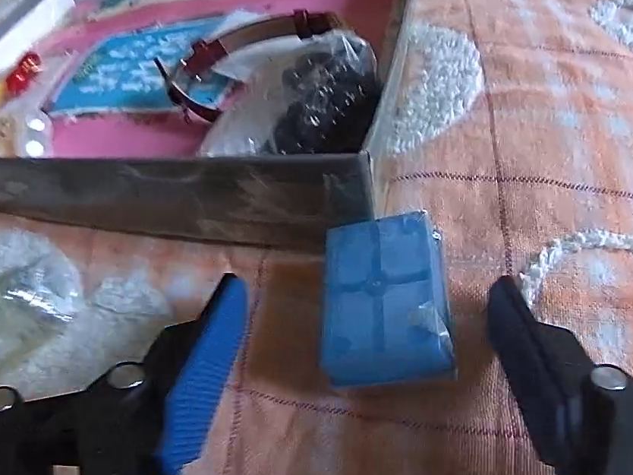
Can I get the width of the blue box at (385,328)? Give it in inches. The real-world width of the blue box at (385,328) is close to 1.2 inches.
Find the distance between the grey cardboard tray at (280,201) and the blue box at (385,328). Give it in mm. In the real scene, the grey cardboard tray at (280,201) and the blue box at (385,328) are separated by 46 millimeters, point to point.
